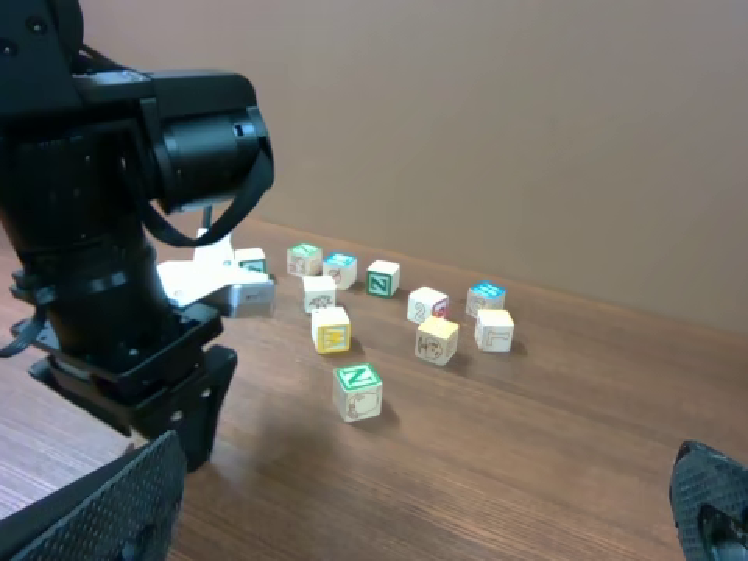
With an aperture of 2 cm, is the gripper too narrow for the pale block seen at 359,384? yes
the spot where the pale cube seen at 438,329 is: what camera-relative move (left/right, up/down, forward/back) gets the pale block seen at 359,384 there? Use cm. right: 6.0 cm / up: 3.2 cm / forward: 8.6 cm
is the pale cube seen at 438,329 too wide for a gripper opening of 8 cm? no
